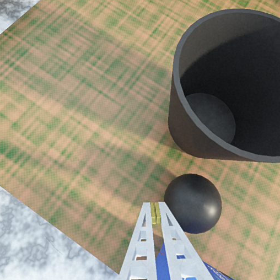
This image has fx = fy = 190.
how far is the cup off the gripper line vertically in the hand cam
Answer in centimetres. 8.1 up
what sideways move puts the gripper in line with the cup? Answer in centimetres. 7.1 right
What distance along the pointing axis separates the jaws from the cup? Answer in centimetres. 4.1
